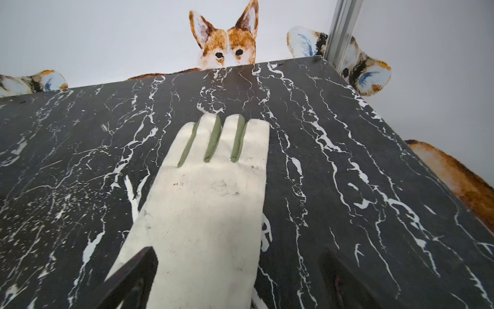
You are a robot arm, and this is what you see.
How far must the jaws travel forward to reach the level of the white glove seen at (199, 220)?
Approx. 2.5in.
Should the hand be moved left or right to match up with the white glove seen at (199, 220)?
Left.
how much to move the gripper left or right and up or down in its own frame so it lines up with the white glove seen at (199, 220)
1.6in to the left / 1.6in down.
